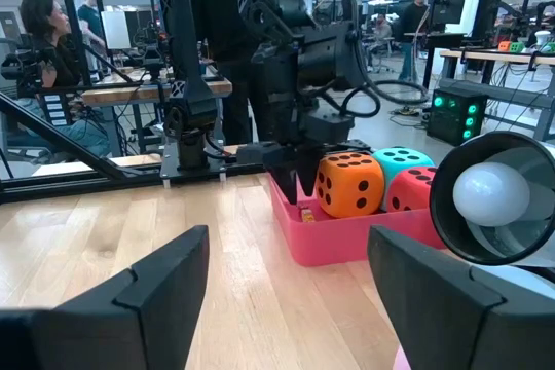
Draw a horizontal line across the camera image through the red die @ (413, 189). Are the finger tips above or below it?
below
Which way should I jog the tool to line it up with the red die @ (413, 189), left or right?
right
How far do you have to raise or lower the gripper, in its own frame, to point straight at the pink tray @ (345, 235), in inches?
5.5 inches down
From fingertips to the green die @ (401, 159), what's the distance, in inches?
16.9 inches
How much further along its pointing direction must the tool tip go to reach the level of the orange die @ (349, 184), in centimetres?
33.8 centimetres
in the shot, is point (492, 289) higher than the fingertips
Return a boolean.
false
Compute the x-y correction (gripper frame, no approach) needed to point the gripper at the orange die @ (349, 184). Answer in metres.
0.111 metres right and 0.111 metres down
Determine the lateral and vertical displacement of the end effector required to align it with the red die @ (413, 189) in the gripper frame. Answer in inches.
7.1 inches right and 4.0 inches down
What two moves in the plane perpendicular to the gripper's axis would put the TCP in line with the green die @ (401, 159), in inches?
7.6 inches right and 3.4 inches down
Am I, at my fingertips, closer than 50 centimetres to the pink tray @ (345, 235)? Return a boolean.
true
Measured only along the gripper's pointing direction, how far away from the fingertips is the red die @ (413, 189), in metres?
0.294 metres
